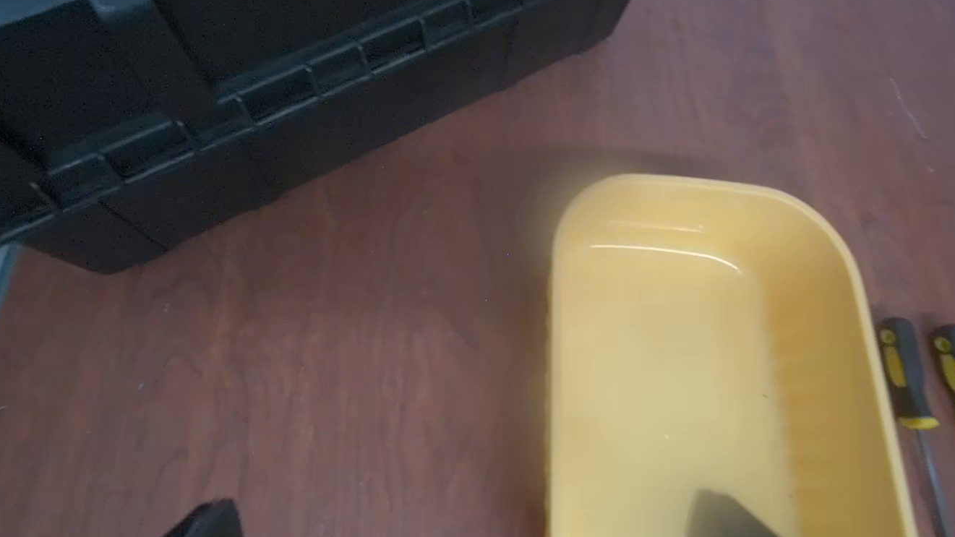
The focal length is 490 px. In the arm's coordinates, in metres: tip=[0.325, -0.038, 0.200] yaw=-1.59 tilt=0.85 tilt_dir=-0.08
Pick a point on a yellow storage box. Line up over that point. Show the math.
Yellow storage box: at (718, 378)
Spot straight below the gripper: (446, 466)
Error right in the picture ≈ 0.166 m
Error up in the picture ≈ 0.046 m
Picture right, in the arm's axes = (cos(yaw), sin(yaw)) = (cos(-1.59), sin(-1.59)) = (-0.019, -1.000)
Picture up, in the arm's axes = (-sin(yaw), cos(yaw)) = (1.000, -0.019)
Move = error right × picture right + error up × picture up = 0.166 × (-0.019, -1.000) + 0.046 × (1.000, -0.019) = (0.043, -0.167) m
New position = tip + move = (0.325, -0.038) + (0.043, -0.167) = (0.368, -0.205) m
Distance to move = √(0.043² + (-0.167)²) = 0.172 m
Lined up already (within 0.02 m)? 0.172 ≥ 0.02, so no
